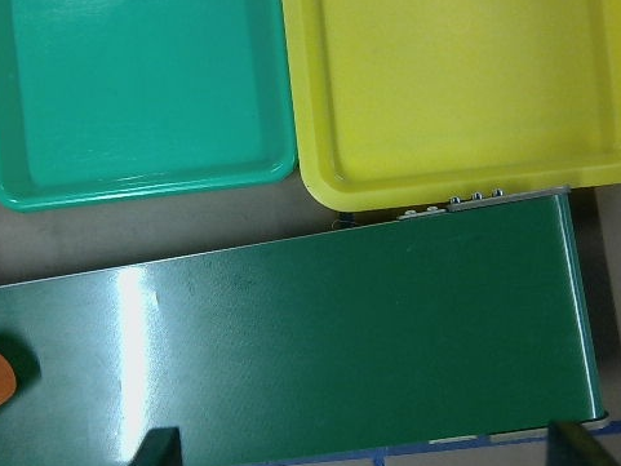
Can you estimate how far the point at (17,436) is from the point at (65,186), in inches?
About 7.6 inches

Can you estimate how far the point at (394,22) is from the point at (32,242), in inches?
About 13.7 inches

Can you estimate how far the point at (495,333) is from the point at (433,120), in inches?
About 6.7 inches

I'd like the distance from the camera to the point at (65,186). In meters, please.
About 0.493 meters

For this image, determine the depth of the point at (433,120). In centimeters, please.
About 46.7 centimeters

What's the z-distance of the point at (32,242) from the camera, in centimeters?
About 50.6 centimeters

